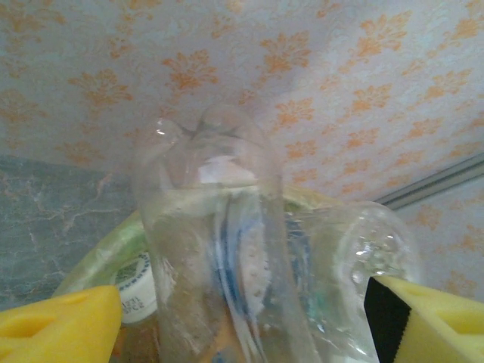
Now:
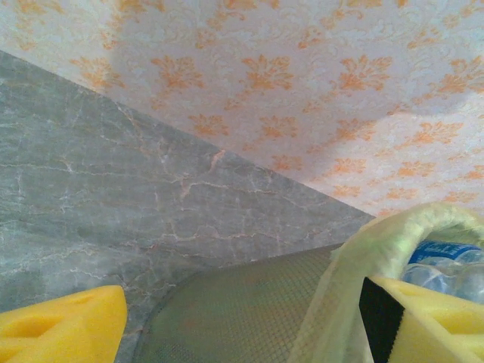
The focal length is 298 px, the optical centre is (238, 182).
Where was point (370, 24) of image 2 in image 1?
[164, 22]
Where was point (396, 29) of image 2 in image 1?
[191, 23]
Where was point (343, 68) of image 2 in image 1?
[168, 69]
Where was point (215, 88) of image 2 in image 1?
[60, 114]
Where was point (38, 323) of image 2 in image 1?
on the gripper
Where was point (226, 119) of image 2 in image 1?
[92, 142]
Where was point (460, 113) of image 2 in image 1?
[302, 89]
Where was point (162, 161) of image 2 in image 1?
[36, 199]
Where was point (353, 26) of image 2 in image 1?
[149, 27]
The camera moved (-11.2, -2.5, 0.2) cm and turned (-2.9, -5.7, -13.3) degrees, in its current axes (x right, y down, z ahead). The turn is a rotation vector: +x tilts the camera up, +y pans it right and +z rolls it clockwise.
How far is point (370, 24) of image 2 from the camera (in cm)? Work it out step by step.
Same point in image 1: (164, 22)
Lens distortion: small
Without the rotation = (164, 22) rotated by (2.9, 5.7, 13.3) degrees = (234, -5)
Disparity in x = 234 - 370 = -136 px
Pixels from centre = 234 - 238 = -4 px
Depth = (focal length * move right - pixels from centre * move ahead) / disparity = (298 * (-11.2) - (-4) * 0.2) / (-136) = (-3337.6 - (-0.8)) / (-136) = -3336.8 / (-136) = 24.5 cm
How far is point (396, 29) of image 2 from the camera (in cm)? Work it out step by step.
Same point in image 1: (191, 23)
Lens distortion: small
Without the rotation = (191, 23) rotated by (2.9, 5.7, 13.3) degrees = (260, 1)
Disparity in x = 260 - 396 = -136 px
Pixels from centre = 260 - 238 = 22 px
Depth = (focal length * move right - pixels from centre * move ahead) / disparity = (298 * (-11.2) - 22 * 0.2) / (-136) = (-3337.6 - 4.4) / (-136) = -3342 / (-136) = 24.6 cm
